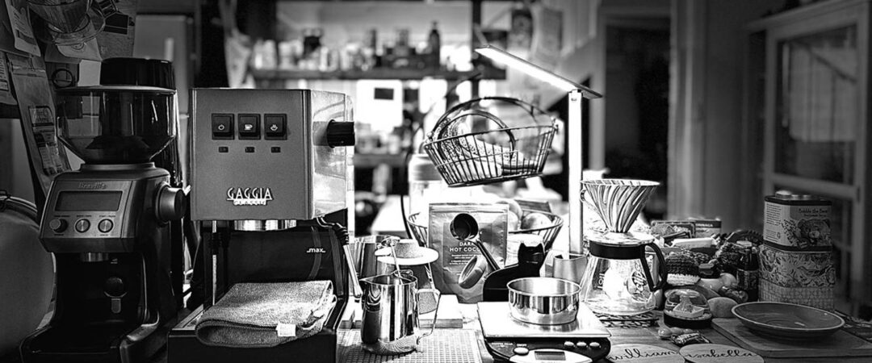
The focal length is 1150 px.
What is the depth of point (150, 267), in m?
1.649
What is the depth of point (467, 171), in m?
1.883
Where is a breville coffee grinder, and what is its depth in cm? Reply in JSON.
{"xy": [110, 227], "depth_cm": 159.3}
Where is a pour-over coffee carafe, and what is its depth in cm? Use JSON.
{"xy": [619, 251], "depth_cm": 169.3}
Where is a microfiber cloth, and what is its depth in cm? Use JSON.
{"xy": [266, 315], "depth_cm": 153.8}
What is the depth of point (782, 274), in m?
1.772
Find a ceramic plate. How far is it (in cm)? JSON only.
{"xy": [787, 319], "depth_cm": 171.4}
